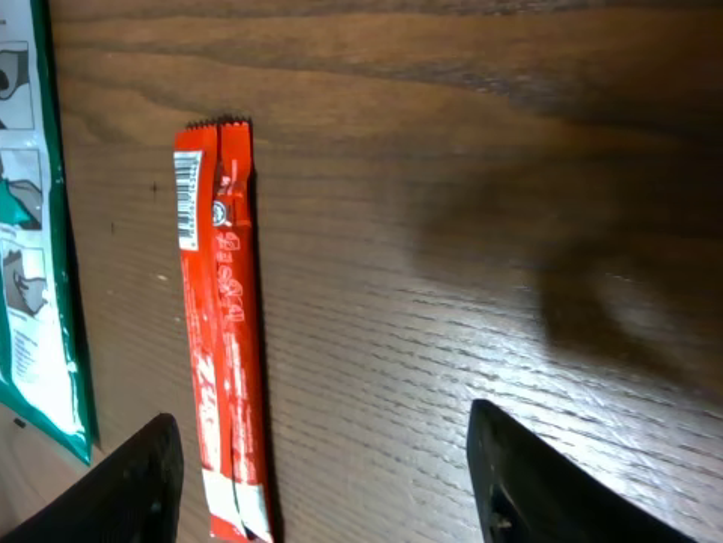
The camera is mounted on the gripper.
1. I need to know: is the spot at pixel (624, 490) over 8 cm from the camera?
Yes
2. Say which is more distant from the camera: the spot at pixel (366, 98) or the spot at pixel (258, 426).
The spot at pixel (258, 426)
3. What is the depth value of the spot at pixel (434, 343)? Give it in centimeters.
12.8 cm
